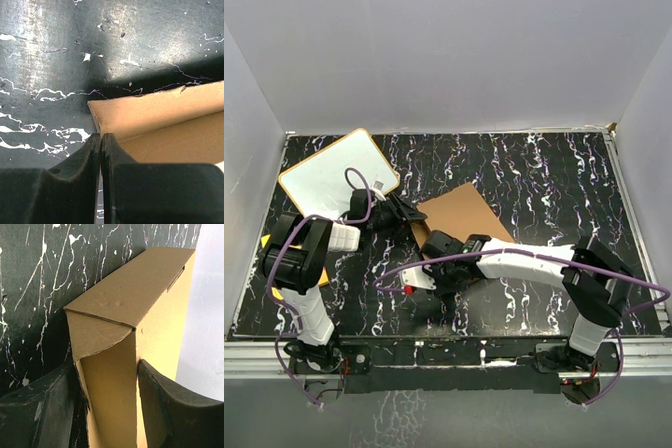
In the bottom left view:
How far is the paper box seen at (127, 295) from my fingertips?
The fingertips are 55 millimeters from the paper box seen at (127, 295).
